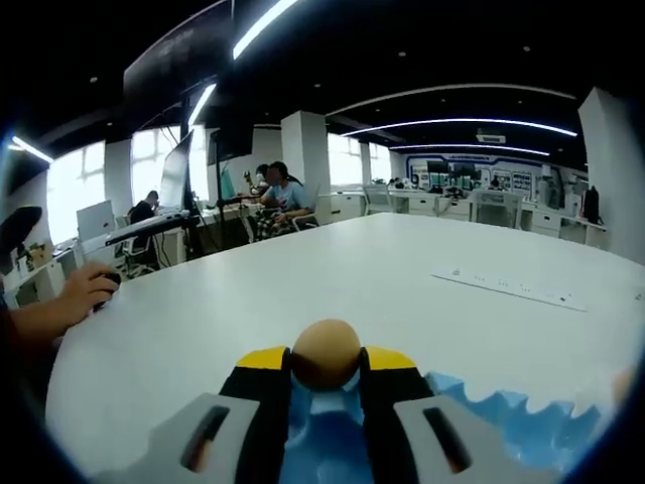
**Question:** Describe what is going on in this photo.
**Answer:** A gripper holds a round brown object above a white table, with a wavy blue item beneath and beside it. At the left, a hand rests on a dark computer mouse. Behind the table is an office with desks, monitors, seated people and long ceiling lights.

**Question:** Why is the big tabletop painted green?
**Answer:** It isn't green; the tabletop is white.

**Question:** How far is the brown egg at pixel column 325, row 354 from where the picture was taken (m)? Reply in plain English.
**Answer:** The estimated depth of the brown egg at pixel column 325, row 354 from the camera is 0.095 meters.

**Question:** Given the point at column 313, row 337 and the point at column 290, row 239, return the one farther from the camera. Reply in plain English.
**Answer:** Measured from the camera, the farther of the point at column 313, row 337 and the point at column 290, row 239 is the point at column 290, row 239.

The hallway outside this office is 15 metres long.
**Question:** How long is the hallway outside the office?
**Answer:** The hallway is 15 metres long.

